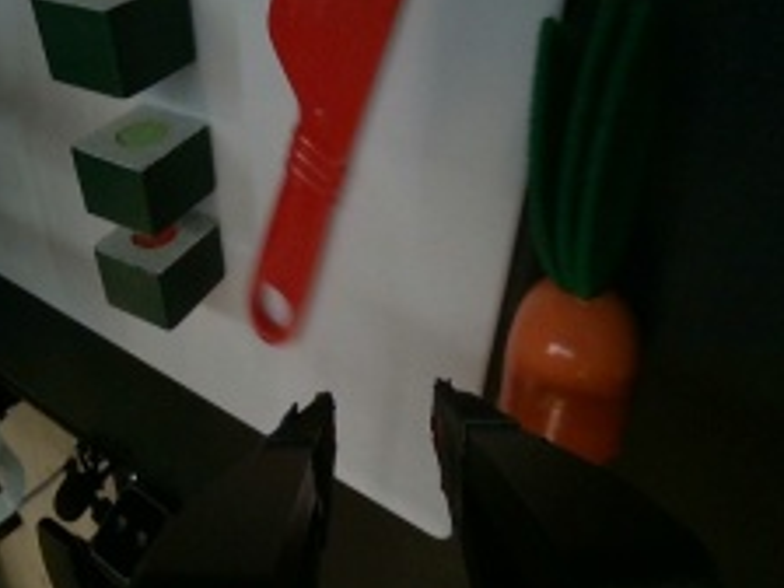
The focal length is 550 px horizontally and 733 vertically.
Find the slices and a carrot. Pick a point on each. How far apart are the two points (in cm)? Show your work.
Slices: pixel (145, 159), depth ≈ 18.3 cm
Carrot: pixel (565, 362), depth ≈ 15.1 cm
Offset across the image ≈ 13.7 cm
Depth offset = 18.3 - 15.1 = 3.2 cm
Straight-line distance = √(offset across the image² + depth offset²) = √(13.7² + 3.2²) = 14.1 cm
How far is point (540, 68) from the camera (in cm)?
12.5
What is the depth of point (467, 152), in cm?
16.4
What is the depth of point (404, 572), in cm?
27.4
